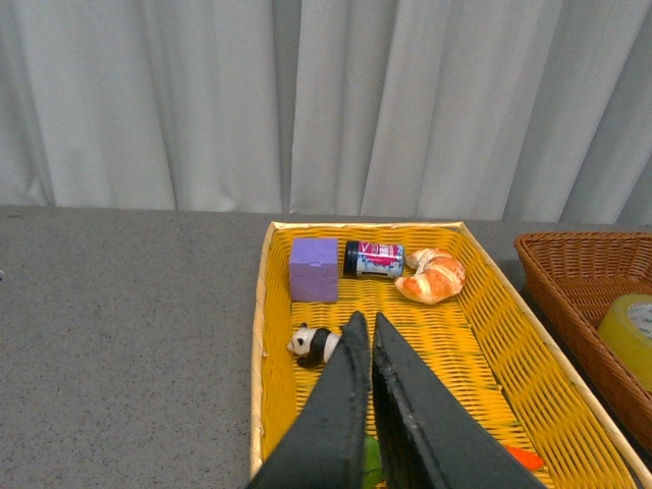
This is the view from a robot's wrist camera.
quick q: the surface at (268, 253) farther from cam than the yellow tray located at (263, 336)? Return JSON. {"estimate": true}
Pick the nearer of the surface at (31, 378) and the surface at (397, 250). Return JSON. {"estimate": "surface at (31, 378)"}
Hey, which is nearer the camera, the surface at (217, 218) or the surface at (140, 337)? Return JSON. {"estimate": "surface at (140, 337)"}
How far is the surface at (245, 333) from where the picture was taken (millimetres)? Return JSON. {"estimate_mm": 471}
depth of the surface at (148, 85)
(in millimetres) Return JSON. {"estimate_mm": 592}
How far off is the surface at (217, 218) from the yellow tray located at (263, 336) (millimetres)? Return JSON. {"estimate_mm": 365}
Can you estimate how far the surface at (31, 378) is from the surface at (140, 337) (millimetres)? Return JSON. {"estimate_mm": 105}
